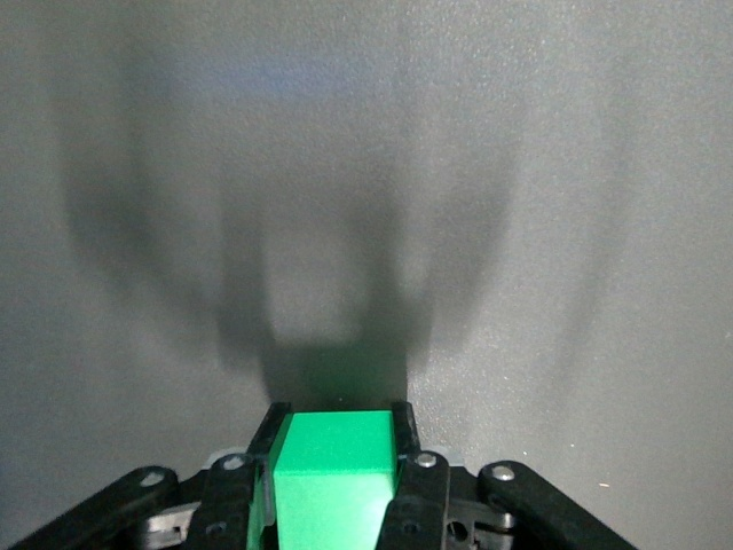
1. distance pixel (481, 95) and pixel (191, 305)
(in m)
0.117 m.
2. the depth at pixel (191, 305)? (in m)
0.155 m.
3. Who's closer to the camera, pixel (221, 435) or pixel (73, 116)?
Pixel (73, 116).
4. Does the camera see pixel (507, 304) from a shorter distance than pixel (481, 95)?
No.
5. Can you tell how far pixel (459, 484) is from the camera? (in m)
0.114 m.
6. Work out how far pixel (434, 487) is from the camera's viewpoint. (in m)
0.104 m.
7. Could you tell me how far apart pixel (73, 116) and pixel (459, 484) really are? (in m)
0.155 m.
